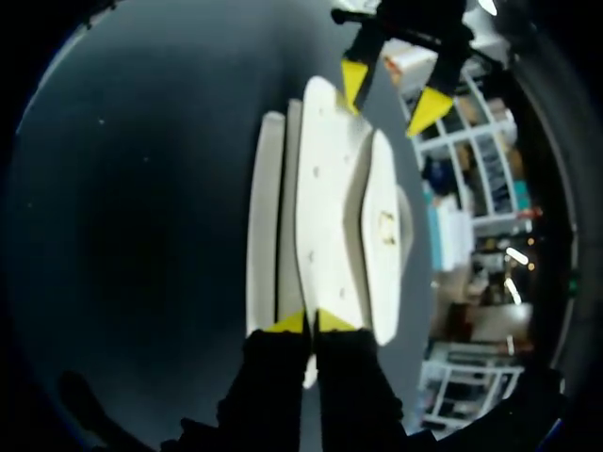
(1) How far from the camera would you say the bag at (331, 188) is? Use centimeters. Round it. Tell me briefly.
Solution: The z-distance from the camera to the bag at (331, 188) is 12cm.
(2) How far from the camera would you say the spot at (471, 288) is? Use centimeters. Round it. Tell me briefly.
Solution: The z-distance from the camera to the spot at (471, 288) is 299cm.
(3) How far from the camera would you say the spot at (270, 340) is? Use centimeters. Round it. Tell me briefly.
Solution: The z-distance from the camera to the spot at (270, 340) is 7cm.
(4) How far from the camera would you say the spot at (332, 248) is? Use centimeters. Round it. Tell me briefly.
Solution: The z-distance from the camera to the spot at (332, 248) is 12cm.
(5) How far from the camera would you say the spot at (450, 312) is? Use centimeters. Round it. Tell me briefly.
Solution: The z-distance from the camera to the spot at (450, 312) is 345cm.
